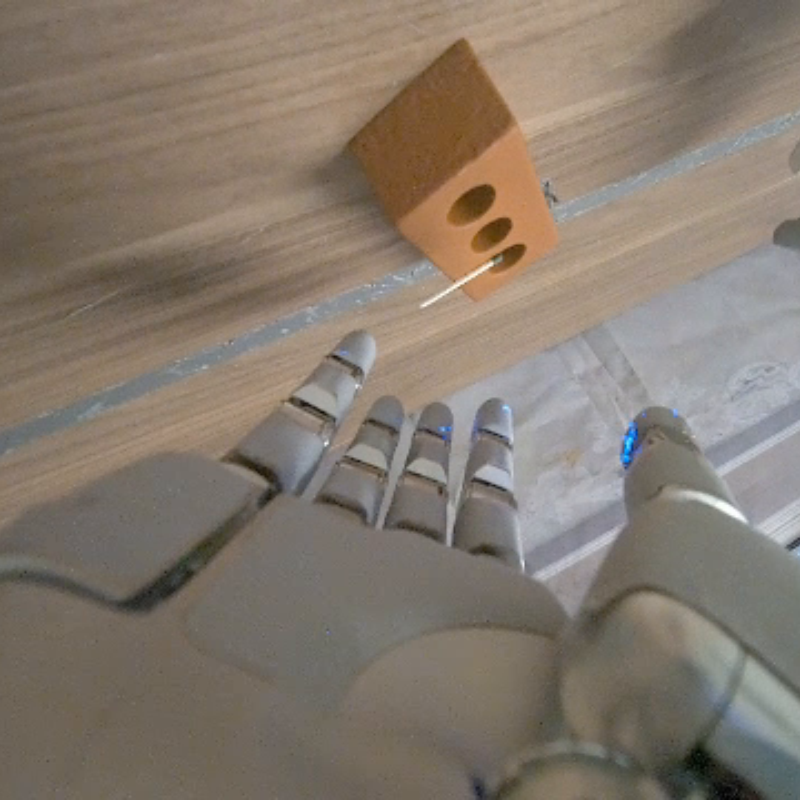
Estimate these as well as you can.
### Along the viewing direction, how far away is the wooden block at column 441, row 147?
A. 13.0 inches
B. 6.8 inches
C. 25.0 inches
B

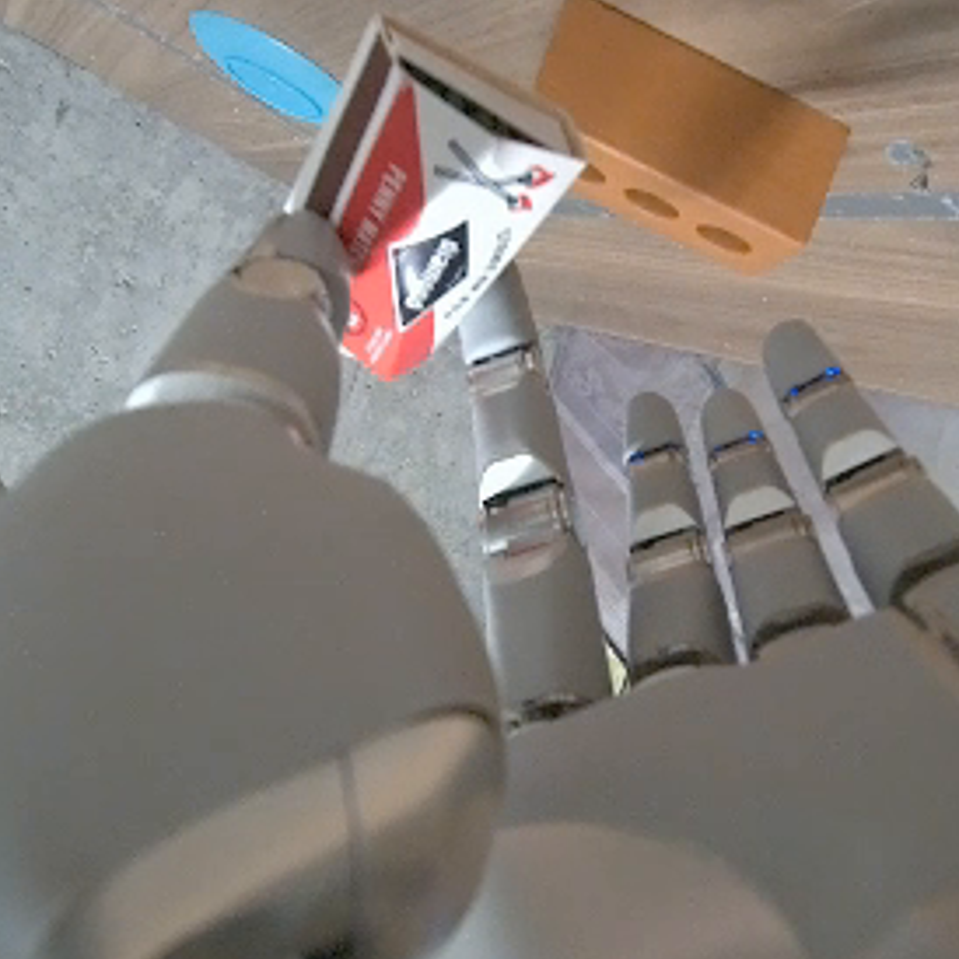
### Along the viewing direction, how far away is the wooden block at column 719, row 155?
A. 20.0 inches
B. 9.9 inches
B

